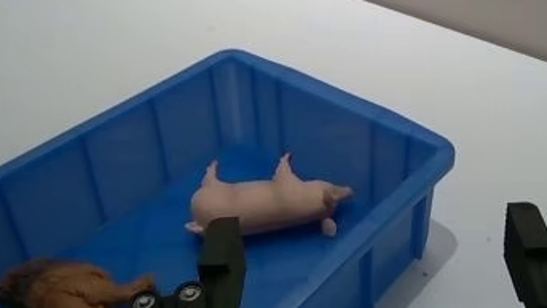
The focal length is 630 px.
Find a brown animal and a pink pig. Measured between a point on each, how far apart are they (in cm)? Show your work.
Brown animal: at (62, 297), depth: about 29.6 cm
Pink pig: at (286, 201), depth: about 36.2 cm
Gap across the image: about 10.4 cm
Depth gap = 36.2 - 29.6 = 6.6 cm
Straight-line distance = sqrt(gap across the image^2 + depth gap^2) = sqrt(10.4^2 + 6.6^2) = 12.3 cm
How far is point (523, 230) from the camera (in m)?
0.16
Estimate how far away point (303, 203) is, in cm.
36.4
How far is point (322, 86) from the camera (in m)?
0.38
